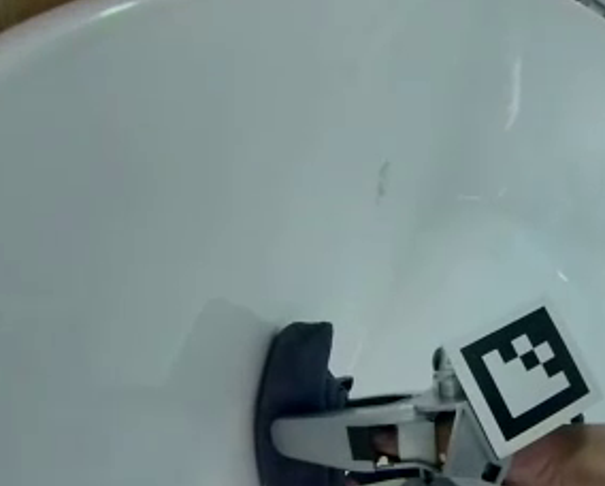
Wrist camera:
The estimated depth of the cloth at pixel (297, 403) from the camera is 0.20 m.
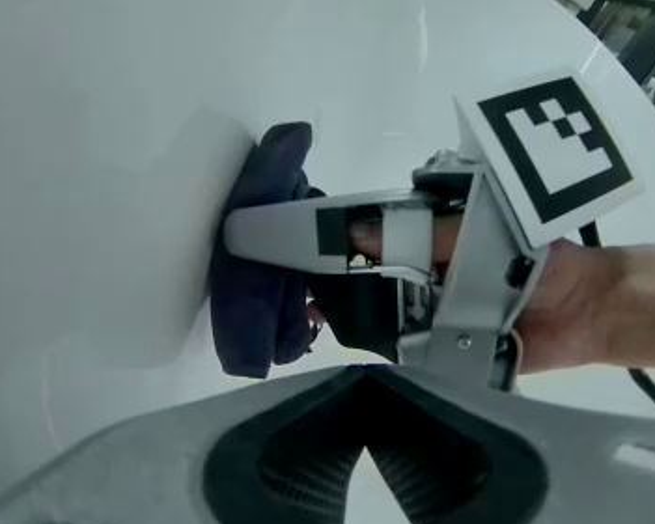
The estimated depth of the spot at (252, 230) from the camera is 0.14 m.
